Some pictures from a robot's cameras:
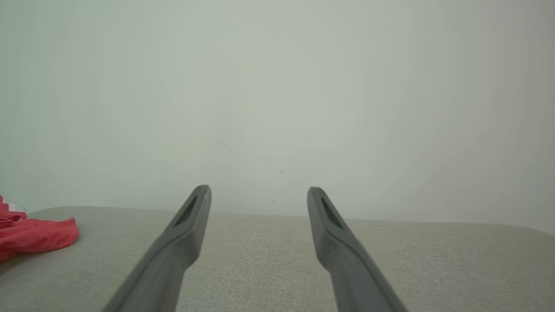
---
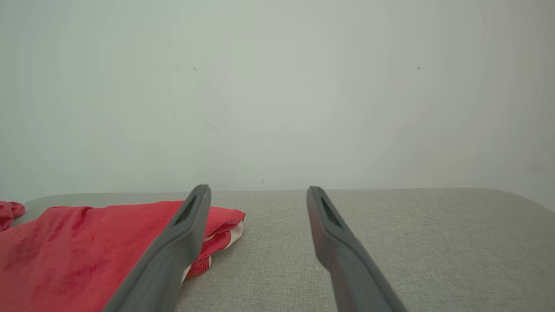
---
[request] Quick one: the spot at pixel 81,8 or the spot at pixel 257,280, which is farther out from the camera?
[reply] spot at pixel 81,8
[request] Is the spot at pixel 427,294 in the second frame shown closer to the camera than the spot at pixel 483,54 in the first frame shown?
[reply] yes
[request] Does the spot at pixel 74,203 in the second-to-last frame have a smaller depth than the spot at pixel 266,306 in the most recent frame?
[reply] no
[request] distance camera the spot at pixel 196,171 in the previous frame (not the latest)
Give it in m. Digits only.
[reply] 0.685
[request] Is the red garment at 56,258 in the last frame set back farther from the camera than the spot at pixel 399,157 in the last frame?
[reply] no
